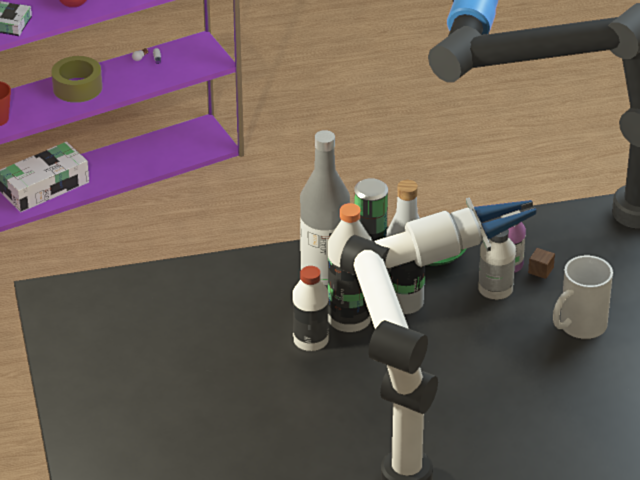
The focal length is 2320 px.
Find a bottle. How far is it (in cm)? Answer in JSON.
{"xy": [342, 282], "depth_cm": 351.8}
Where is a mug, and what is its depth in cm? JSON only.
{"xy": [584, 297], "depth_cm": 351.4}
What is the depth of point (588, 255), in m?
3.718
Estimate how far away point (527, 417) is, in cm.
343.5
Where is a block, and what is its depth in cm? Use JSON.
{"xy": [541, 263], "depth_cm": 365.8}
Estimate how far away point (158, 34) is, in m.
5.707
